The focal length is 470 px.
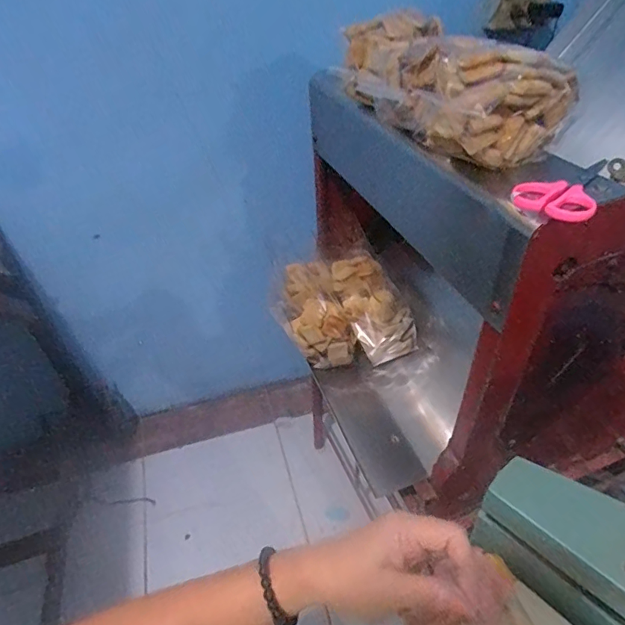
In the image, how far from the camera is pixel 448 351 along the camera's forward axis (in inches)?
33.01

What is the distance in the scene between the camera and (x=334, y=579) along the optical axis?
32.9 cm

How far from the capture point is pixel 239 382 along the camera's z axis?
1537mm

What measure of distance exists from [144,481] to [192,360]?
14.59 inches

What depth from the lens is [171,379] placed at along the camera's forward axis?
4.764 ft

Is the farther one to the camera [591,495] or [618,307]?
[618,307]

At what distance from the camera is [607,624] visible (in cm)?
39.9

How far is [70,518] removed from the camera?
1.274 meters

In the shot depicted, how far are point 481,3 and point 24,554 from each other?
152.4 cm

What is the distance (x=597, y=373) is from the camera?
62.8 cm

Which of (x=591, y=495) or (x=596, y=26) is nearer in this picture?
(x=591, y=495)

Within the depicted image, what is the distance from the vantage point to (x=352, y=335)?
0.837 meters

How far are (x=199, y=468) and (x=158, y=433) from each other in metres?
0.203

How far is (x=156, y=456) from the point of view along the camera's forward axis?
1407 millimetres

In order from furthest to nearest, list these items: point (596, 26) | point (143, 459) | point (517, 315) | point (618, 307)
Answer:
point (143, 459), point (596, 26), point (618, 307), point (517, 315)

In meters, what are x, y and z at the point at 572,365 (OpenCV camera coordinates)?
(0.323, 0.066, 0.586)

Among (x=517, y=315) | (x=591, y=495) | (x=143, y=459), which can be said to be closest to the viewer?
(x=591, y=495)

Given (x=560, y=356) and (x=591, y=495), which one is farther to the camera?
(x=560, y=356)

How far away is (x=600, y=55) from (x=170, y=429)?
142.6 cm

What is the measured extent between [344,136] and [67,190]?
630 millimetres

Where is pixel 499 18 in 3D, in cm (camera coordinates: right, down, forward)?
(39.3, -61.7, 99.0)

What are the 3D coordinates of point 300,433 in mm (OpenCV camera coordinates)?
(-38, 375, 1457)

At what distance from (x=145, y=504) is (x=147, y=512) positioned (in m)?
0.021
